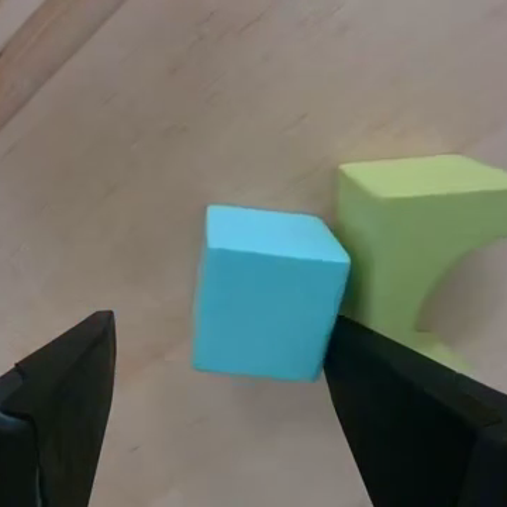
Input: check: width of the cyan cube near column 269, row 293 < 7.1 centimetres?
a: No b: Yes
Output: b
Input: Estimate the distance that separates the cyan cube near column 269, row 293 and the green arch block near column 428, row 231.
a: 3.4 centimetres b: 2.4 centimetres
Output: a
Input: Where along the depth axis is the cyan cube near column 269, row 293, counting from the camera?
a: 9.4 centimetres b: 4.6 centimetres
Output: a
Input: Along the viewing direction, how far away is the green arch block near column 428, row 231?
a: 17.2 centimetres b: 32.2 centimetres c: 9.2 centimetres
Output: c
